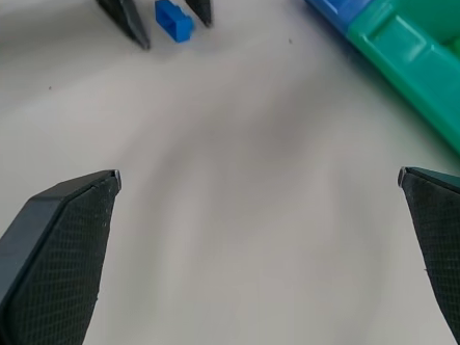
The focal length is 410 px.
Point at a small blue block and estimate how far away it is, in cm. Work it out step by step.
Pixel: (172, 20)
Edge pixels: (156, 1), (190, 36)
Apparent size = √((190 − 156)² + (36 − 1)²) = 49 px
Physical size ≈ 3.3 cm
Distance from the camera = focal length × physical size / apparent size = 410 × 3.3 / 49 = 27.6 cm
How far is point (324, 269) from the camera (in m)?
0.163
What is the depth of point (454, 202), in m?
0.079
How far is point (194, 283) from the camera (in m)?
0.155
